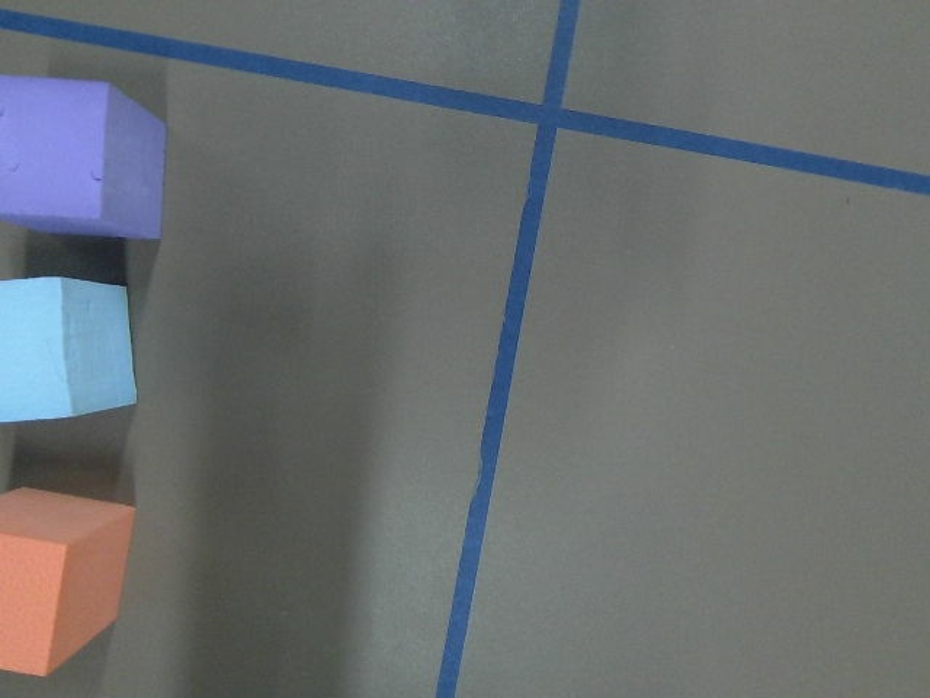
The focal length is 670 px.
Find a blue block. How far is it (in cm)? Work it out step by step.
Pixel: (66, 348)
Opposite edges: (68, 279), (68, 416)
Size in pixels = 416 − 279 = 137 px
Actual size ≈ 5.9 cm
Distance = focal length × actual size / size in pixels = 670 × 5.9 / 137 = 28.9 cm
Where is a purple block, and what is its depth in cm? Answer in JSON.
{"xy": [82, 151], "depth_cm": 29.0}
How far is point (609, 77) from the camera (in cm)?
35.2
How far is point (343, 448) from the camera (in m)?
0.35
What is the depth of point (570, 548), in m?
0.36
